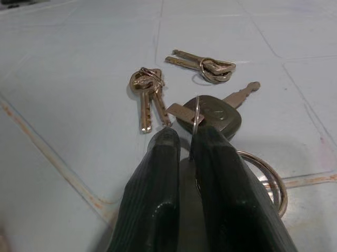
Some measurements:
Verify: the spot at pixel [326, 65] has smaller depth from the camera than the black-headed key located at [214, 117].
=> Nope.
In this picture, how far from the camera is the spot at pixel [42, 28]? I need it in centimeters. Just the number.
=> 22.7
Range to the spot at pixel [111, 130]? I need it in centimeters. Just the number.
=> 12.2
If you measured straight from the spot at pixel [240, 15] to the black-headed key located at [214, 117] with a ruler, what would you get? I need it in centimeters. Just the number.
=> 18.9
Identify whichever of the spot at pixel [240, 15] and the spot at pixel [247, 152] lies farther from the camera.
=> spot at pixel [240, 15]
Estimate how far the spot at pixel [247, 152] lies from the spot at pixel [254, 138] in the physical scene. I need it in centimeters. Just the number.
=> 1.2
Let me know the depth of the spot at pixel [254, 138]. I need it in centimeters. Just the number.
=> 11.5
